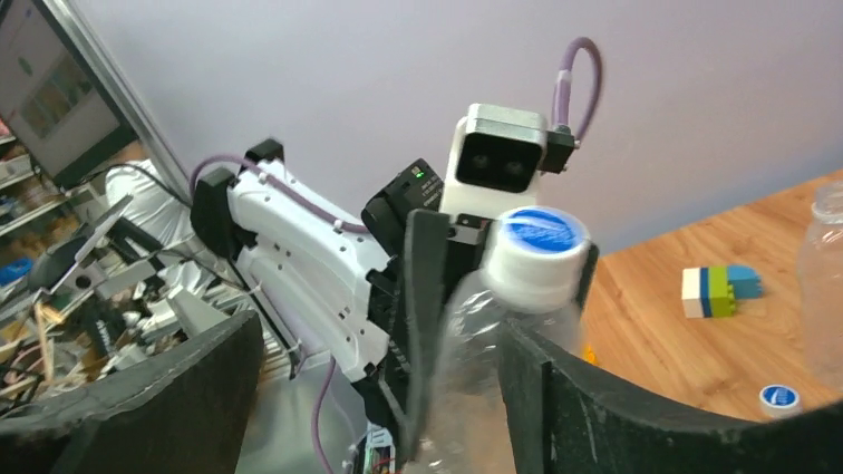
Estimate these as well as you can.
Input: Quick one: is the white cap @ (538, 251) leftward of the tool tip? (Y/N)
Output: N
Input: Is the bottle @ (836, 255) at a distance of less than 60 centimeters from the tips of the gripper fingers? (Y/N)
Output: Y
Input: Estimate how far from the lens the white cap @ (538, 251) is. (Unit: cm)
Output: 15.2
